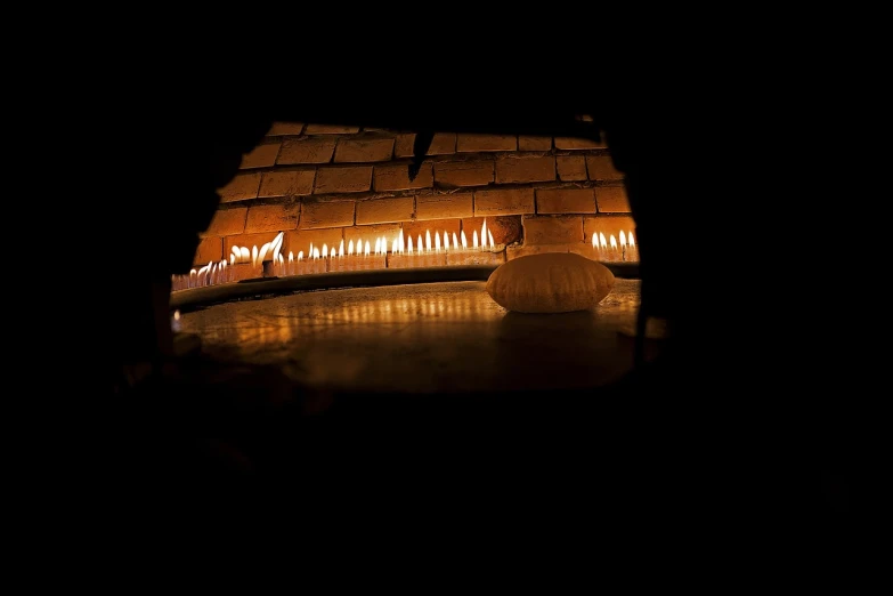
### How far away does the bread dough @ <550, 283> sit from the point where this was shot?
Around 44 inches.

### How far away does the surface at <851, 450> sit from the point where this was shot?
Around 30 inches.

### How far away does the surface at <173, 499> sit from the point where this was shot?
Around 31 inches.

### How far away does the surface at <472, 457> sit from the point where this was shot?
Around 31 inches.

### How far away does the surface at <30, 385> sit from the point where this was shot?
Around 29 inches.

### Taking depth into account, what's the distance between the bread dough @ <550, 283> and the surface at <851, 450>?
About 21 inches apart.

